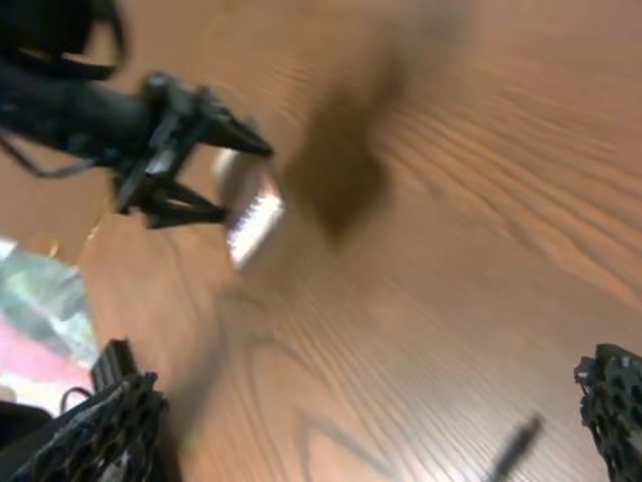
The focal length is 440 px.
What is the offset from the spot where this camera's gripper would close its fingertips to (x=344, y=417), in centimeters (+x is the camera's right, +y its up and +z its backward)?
(1.1, -10.3, -24.4)

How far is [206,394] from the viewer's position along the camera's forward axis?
46.4cm

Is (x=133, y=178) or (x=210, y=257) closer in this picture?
(x=133, y=178)

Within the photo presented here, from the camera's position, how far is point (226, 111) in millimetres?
327

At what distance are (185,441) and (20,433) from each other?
143 mm

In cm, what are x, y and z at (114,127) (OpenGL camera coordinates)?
(-13.5, 7.5, -29.6)

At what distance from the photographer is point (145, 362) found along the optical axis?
573mm

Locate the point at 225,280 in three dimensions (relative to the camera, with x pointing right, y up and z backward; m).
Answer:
(-0.110, -0.046, -0.515)

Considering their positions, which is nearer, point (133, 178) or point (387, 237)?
point (133, 178)

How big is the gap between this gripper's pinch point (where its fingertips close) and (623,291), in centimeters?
21.8

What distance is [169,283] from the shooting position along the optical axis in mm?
604

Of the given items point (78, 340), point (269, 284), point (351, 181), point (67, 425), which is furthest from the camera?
point (78, 340)

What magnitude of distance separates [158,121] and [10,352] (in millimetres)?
876

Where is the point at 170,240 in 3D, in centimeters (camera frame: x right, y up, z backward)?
(-21.6, 0.1, -64.7)

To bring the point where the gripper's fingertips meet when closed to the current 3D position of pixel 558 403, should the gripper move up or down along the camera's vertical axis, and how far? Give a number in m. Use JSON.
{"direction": "down", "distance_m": 0.060}

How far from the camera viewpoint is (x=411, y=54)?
17.06 inches

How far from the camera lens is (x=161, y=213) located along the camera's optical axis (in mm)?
369

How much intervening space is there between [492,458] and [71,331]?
973 mm

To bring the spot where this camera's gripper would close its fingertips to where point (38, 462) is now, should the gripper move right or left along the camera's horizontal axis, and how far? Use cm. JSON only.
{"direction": "left", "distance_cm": 5.0}

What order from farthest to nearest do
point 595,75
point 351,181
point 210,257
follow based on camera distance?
point 210,257, point 351,181, point 595,75

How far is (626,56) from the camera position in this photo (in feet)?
0.916

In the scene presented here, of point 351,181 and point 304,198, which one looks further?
point 304,198

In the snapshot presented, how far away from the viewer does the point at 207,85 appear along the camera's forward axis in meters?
0.763

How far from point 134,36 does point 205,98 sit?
22.40 inches

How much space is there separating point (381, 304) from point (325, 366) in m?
0.073

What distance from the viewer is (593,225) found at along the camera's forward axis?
10.18 inches

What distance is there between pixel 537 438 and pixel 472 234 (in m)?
0.140
